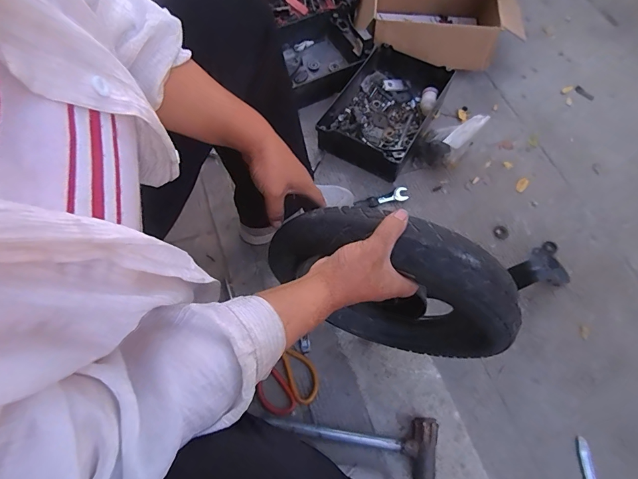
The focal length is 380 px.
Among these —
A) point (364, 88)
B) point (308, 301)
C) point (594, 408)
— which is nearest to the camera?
point (308, 301)

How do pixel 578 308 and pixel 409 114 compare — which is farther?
pixel 409 114

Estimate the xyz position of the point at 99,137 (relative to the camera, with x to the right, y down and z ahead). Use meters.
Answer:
(-0.135, -0.062, 0.231)

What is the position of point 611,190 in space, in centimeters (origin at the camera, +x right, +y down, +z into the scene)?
(68.4, -11.4, 88.3)

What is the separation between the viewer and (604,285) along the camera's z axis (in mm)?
788

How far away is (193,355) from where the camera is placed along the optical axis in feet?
0.924

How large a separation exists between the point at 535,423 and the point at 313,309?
56.7 centimetres

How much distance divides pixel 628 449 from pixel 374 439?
0.438 m

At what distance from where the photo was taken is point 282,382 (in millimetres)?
679

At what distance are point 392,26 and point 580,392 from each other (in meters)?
0.920

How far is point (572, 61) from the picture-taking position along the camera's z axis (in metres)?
1.096

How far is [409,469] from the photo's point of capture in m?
0.625

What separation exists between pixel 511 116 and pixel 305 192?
776 millimetres

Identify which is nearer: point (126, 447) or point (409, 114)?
point (126, 447)

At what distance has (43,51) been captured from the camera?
0.207m

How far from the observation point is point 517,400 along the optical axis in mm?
677

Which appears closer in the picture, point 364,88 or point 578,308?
point 578,308

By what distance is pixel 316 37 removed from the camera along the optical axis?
108.6 cm

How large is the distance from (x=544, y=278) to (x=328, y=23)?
865mm

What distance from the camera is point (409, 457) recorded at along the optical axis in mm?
626

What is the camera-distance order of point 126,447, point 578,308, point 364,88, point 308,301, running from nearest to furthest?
1. point 126,447
2. point 308,301
3. point 578,308
4. point 364,88

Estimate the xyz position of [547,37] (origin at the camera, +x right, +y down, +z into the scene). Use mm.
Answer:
(687, -607, 1139)

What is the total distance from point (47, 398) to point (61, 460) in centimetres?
3.3
